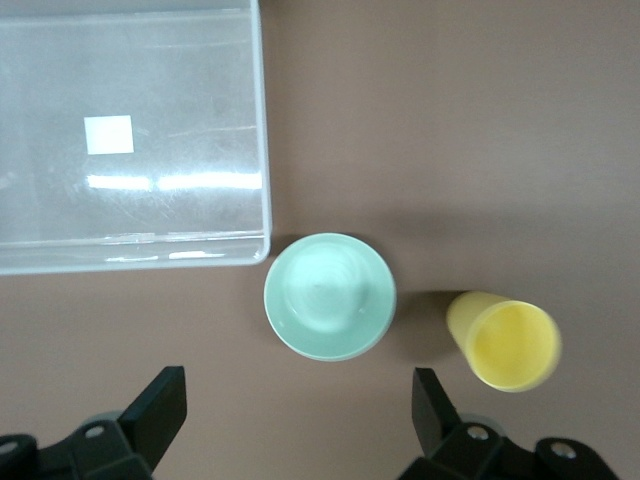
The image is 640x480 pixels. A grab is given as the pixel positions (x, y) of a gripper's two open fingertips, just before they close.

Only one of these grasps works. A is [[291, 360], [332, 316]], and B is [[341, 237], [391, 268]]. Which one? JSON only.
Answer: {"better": "A", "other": "finger_hits_object"}

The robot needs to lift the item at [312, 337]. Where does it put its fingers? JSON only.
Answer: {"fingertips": [[364, 285], [400, 281]]}

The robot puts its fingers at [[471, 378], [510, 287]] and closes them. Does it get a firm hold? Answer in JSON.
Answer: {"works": true}

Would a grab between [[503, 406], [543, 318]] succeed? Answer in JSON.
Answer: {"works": false, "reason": "slips"}

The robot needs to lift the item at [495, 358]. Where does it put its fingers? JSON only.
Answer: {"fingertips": [[465, 374], [529, 296]]}

